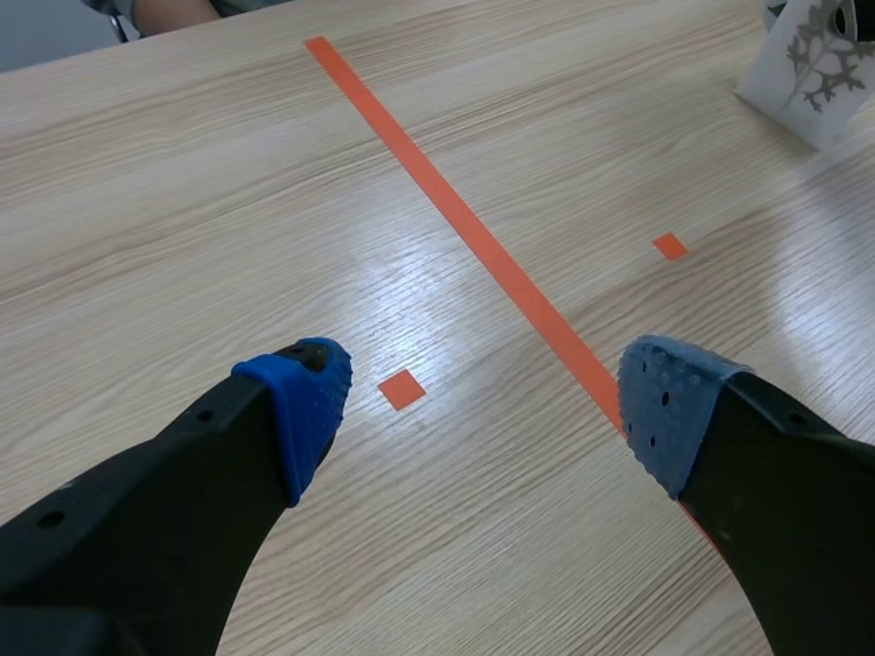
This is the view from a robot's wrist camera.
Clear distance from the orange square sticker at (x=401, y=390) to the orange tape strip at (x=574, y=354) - 8.0 centimetres
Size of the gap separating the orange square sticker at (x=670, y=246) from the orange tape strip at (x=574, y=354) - 9.2 centimetres
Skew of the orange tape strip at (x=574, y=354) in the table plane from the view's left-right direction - 57 degrees
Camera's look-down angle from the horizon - 61 degrees
